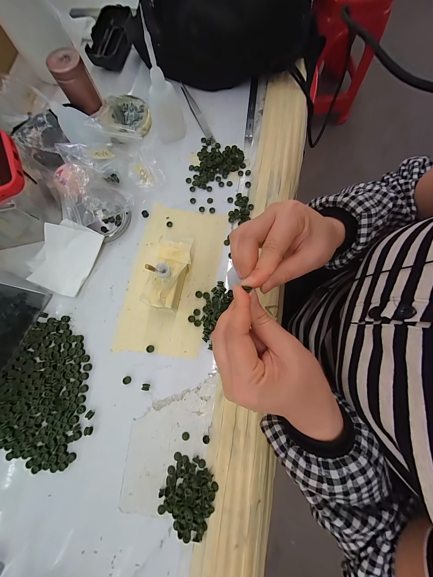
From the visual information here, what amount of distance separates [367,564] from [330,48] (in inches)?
64.64

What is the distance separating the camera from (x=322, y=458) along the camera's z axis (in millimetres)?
170

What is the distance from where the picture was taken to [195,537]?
0.215m

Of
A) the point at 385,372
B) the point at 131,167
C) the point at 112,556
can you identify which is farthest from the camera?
the point at 131,167

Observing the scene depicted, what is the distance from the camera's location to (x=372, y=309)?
0.201 metres

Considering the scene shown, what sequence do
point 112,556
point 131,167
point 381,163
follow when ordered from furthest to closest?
point 381,163 → point 131,167 → point 112,556

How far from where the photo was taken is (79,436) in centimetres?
23.8

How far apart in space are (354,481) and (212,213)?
11.98 inches

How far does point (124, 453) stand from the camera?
0.238 metres

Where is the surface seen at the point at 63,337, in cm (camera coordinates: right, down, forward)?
(-18.7, 6.0, 26.0)

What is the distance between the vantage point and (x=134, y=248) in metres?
0.287

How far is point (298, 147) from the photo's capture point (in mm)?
311

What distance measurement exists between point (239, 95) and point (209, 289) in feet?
1.043

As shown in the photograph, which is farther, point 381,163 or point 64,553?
point 381,163

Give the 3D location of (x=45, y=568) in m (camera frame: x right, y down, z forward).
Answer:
(-0.174, 0.285, 0.216)

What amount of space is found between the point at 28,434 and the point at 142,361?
0.475ft

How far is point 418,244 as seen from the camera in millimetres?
189

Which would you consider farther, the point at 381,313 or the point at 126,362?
the point at 126,362

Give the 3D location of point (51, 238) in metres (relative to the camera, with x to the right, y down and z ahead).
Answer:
(-0.209, -0.063, 0.268)

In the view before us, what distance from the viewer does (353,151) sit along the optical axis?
1.270 metres

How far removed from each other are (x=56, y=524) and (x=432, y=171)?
0.600 metres

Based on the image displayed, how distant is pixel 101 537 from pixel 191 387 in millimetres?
171
